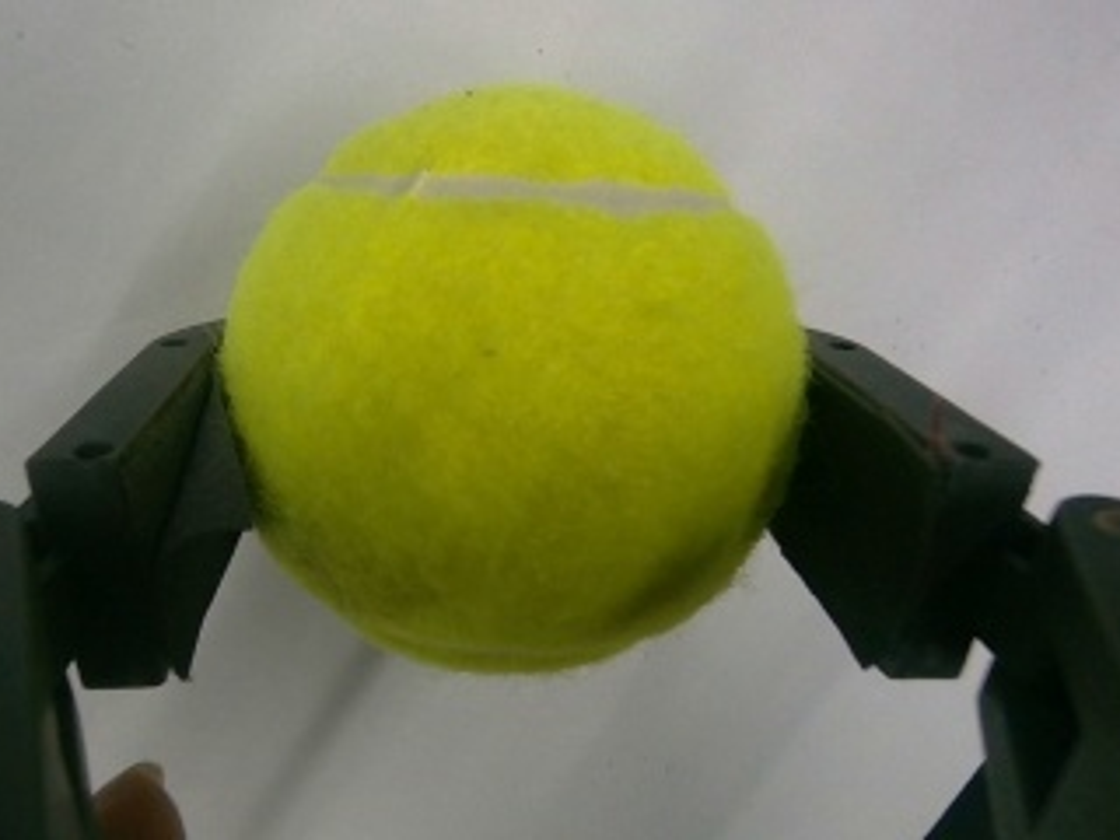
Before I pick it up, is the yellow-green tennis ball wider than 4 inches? No.
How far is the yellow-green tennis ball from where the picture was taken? Approx. 3 inches.
